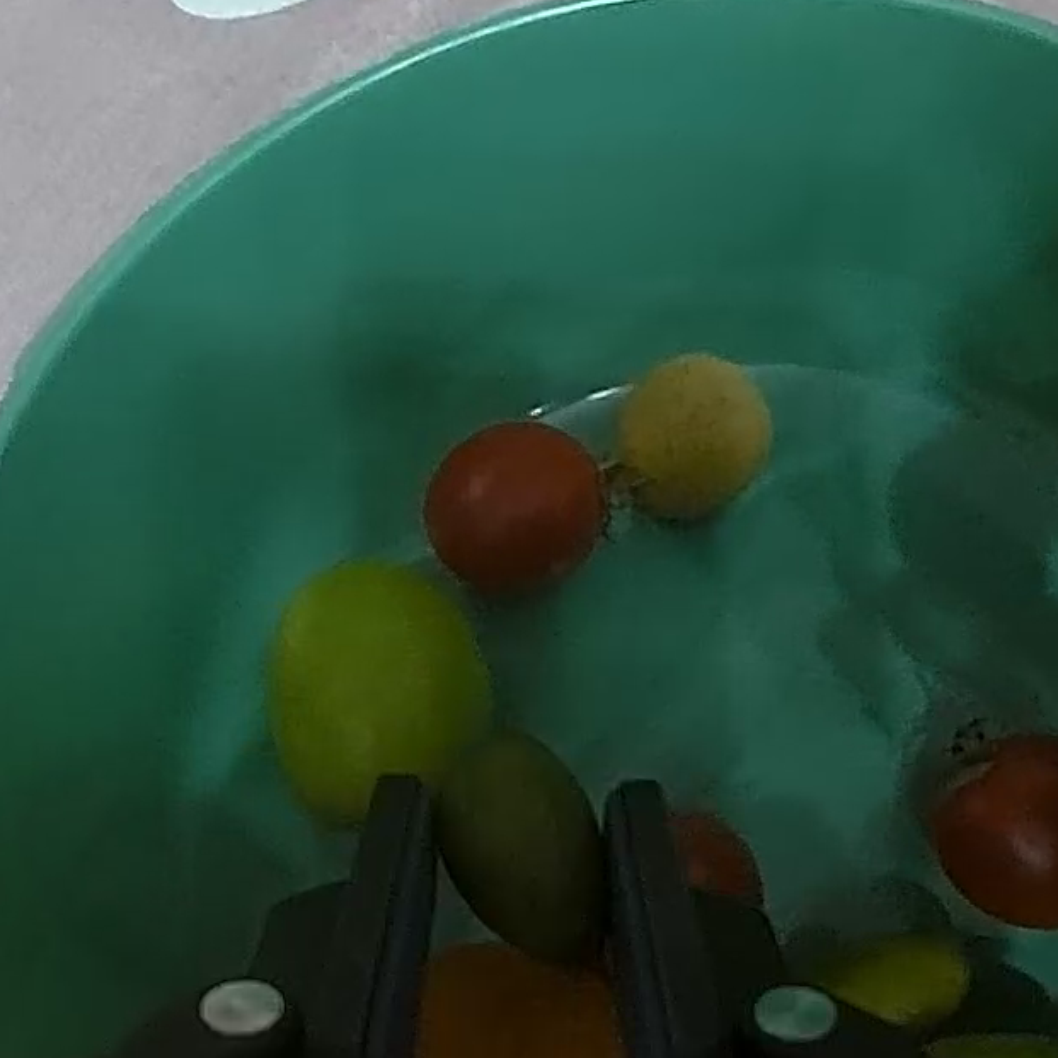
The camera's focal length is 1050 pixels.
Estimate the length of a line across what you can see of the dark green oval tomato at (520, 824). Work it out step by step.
True size ≈ 2.5 cm
Edge pixels: (520, 733), (520, 949)
Apparent size = 949 - 733 = 216 px
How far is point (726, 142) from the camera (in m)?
0.16
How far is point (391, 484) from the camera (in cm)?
18.1
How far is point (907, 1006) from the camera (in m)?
0.13
